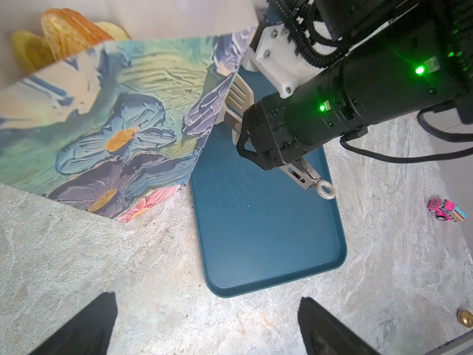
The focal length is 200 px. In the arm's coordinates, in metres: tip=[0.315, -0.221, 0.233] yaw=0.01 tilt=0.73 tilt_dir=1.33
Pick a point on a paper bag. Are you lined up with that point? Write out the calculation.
Paper bag: pixel (87, 123)
Going straight down, the gripper lands at: (173, 258)
Gap right in the image ≈ -0.053 m
Gap up in the image ≈ 0.071 m
Image right, in the arm's axes = (cos(yaw), sin(yaw)) = (cos(0.01), sin(0.01)) = (1.000, 0.010)
Image up, in the arm's axes = (-sin(yaw), cos(yaw)) = (-0.010, 1.000)
Move = gap right · image right + gap up · image up = -0.053 · (1.000, 0.010) + 0.071 · (-0.010, 1.000) = (-0.054, 0.070) m
New position = tip + move = (0.315, -0.221) + (-0.054, 0.070) = (0.261, -0.151) m
Distance to move = √((-0.054)² + 0.070²) = 0.088 m
Lined up (within 0.02 m)? 0.088 ≥ 0.02, so no
